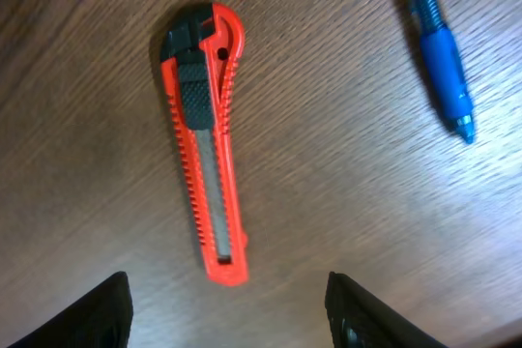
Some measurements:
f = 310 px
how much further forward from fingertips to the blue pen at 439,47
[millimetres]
67 millimetres

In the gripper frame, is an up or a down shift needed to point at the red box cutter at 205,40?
Up

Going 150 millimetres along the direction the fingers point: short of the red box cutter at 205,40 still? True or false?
False

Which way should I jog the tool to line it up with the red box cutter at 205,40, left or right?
Left

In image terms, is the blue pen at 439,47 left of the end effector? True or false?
False

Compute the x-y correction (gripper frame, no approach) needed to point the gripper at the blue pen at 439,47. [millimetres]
86 millimetres right, 65 millimetres up

